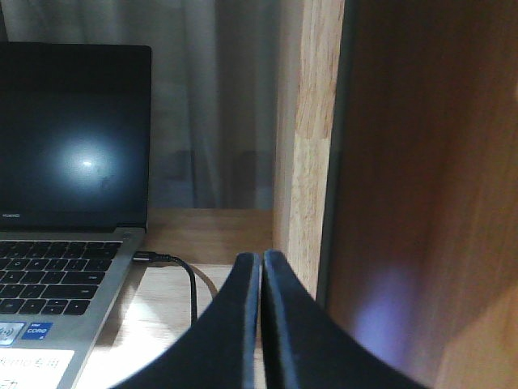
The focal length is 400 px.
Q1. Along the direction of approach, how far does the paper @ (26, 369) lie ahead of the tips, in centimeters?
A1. About 11.9 centimeters, forward only.

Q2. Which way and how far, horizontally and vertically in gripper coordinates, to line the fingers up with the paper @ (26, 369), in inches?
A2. It's 6.4 inches left and 6.2 inches down.

